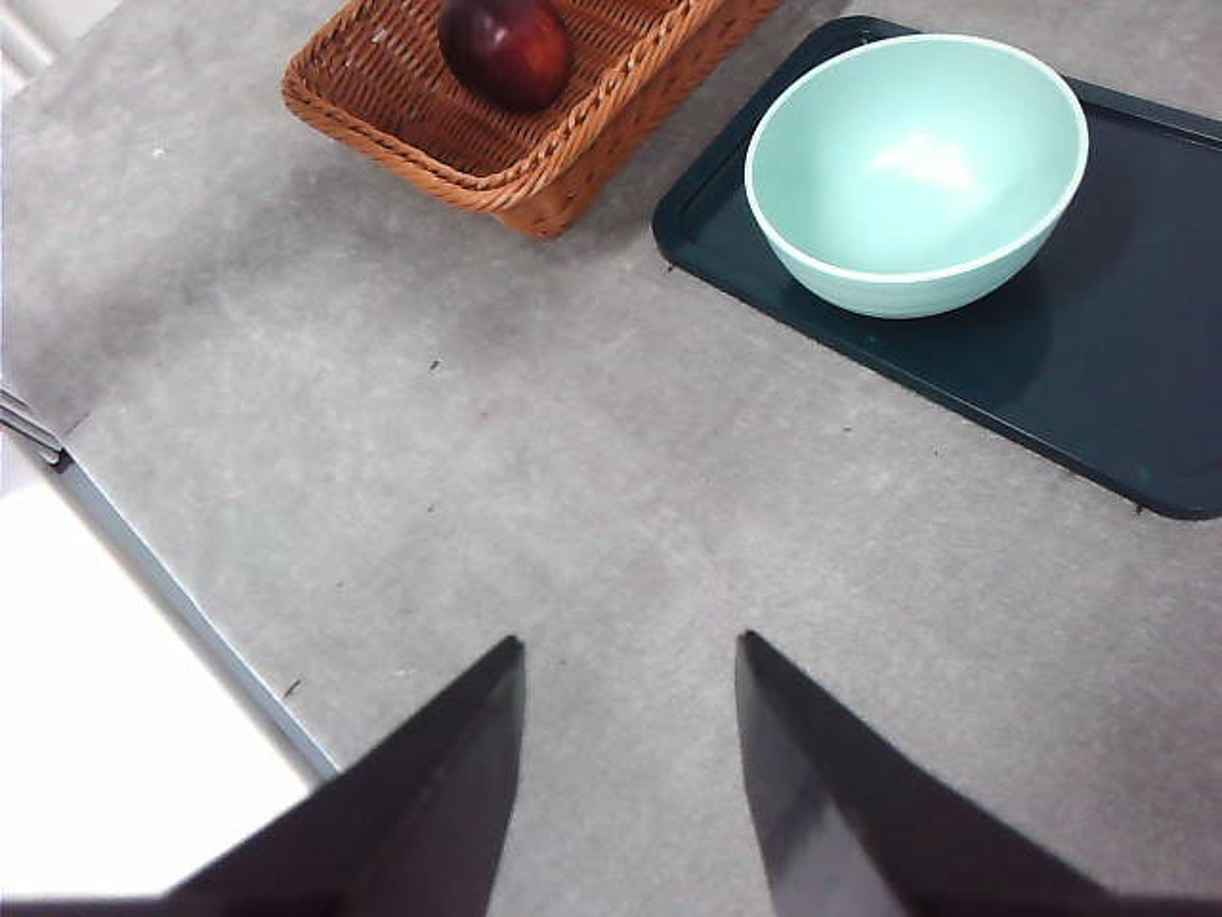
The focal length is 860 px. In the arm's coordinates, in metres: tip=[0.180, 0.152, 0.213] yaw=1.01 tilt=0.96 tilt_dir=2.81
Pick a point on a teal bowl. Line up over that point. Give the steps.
Teal bowl: at (919, 163)
Going straight down, the gripper lands at: (807, 843)
Gap right in the image ≈ 0.079 m
Gap up in the image ≈ 0.263 m
Image right, in the arm's axes = (cos(yaw), sin(yaw)) = (cos(1.01), sin(1.01)) = (0.532, 0.847)
Image up, in the arm's axes = (-sin(yaw), cos(yaw)) = (-0.847, 0.532)
Move = gap right · image right + gap up · image up = 0.079 · (0.532, 0.847) + 0.263 · (-0.847, 0.532) = (-0.181, 0.207) m
Goal = tip + move = (0.180, 0.152) + (-0.181, 0.207) = (-0.001, 0.359) m
Length of the move = √((-0.181)² + 0.207²) = 0.275 m
Already lined up (within 0.02 m)? 0.275 ≥ 0.02, so no
